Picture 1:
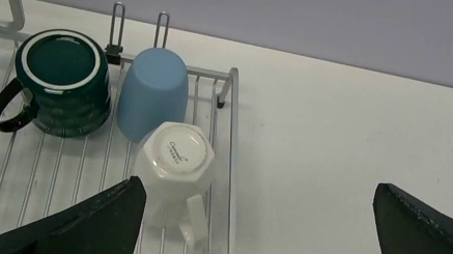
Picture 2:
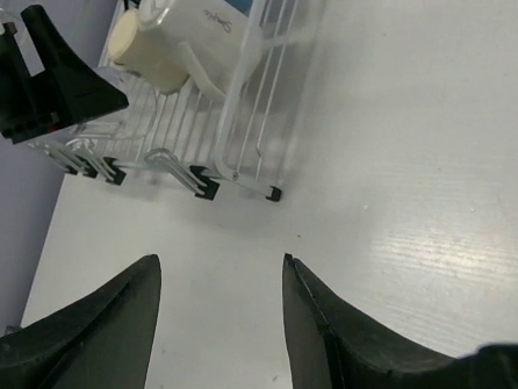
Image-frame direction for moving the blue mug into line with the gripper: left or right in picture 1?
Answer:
Right.
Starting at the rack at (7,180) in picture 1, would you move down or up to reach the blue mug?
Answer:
Up.
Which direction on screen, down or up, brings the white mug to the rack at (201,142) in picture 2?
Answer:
Down.
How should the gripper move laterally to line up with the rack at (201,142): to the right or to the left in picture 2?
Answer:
Left.
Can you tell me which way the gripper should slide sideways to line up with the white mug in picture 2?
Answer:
Left.
